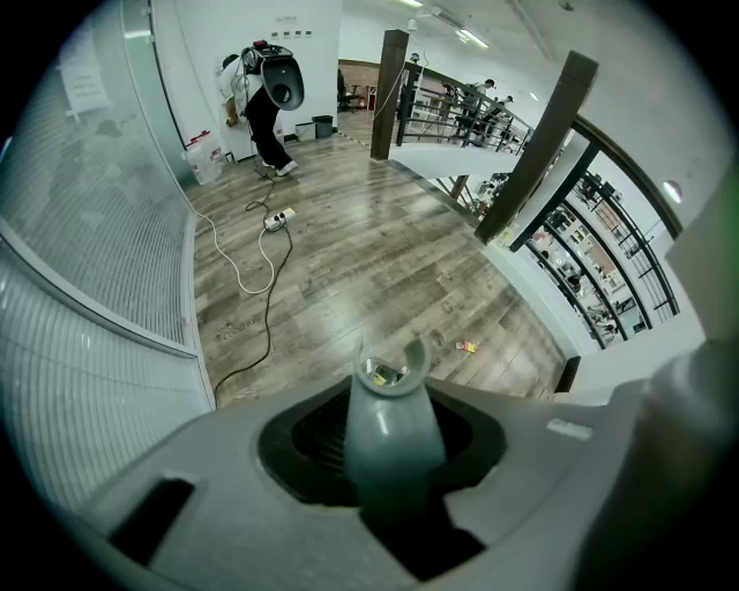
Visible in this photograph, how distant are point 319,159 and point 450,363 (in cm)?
225.4

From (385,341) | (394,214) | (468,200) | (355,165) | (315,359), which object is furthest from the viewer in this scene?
(468,200)

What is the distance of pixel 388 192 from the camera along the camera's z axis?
137.8 cm

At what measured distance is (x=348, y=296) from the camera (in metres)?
0.879

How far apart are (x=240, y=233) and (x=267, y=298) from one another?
0.621 meters

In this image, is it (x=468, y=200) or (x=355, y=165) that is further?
(x=468, y=200)

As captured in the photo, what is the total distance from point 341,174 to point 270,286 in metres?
1.281

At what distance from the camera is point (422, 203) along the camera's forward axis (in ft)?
4.413

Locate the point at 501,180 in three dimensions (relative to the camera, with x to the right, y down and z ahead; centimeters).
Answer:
(516.9, -452.9, 542.0)

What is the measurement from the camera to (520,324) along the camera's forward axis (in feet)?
2.942

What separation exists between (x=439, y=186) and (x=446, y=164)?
73.9cm

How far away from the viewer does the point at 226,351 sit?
0.678m

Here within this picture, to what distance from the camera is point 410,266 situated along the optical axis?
1012 millimetres

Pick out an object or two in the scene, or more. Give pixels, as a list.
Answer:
- person (265,104)

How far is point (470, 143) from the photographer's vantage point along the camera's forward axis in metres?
2.624

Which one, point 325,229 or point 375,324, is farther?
point 325,229

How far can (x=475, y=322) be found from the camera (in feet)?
2.878

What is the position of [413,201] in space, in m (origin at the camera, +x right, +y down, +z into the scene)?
(0.335, -0.762, 1.348)
